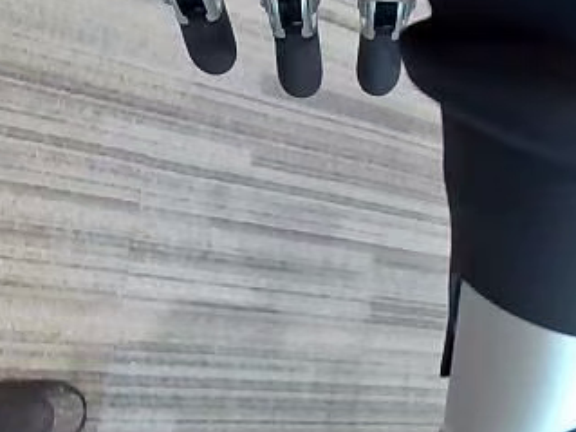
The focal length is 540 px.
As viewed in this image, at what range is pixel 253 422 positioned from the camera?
0.64 metres

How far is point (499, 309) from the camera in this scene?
2.56 inches

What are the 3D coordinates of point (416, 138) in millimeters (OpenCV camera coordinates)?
(177, -108, 740)

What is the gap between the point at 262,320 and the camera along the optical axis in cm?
64.5

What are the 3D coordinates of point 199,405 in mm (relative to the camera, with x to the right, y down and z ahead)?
(-87, 195, 623)

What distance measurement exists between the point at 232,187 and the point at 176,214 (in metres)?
0.07

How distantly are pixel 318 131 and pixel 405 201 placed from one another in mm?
149

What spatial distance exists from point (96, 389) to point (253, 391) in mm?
152

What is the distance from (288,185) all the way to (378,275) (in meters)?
0.16

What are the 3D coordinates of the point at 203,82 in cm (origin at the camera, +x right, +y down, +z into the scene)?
(-9.8, -15.7, 65.9)

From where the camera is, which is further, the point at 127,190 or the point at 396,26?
the point at 127,190

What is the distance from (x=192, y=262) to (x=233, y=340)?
0.315 feet

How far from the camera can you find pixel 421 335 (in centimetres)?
69.1

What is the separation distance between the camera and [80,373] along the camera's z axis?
59.7 cm

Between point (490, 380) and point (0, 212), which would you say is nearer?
point (490, 380)

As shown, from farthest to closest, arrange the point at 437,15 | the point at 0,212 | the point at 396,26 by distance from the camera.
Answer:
the point at 0,212, the point at 396,26, the point at 437,15

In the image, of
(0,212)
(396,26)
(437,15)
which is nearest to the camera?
(437,15)

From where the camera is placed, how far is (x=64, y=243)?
1.969 ft

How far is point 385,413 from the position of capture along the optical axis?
2.197ft

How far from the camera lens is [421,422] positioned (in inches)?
26.77

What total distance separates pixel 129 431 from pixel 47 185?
25.5 centimetres

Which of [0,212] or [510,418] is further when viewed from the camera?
[0,212]

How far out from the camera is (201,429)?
2.040 ft
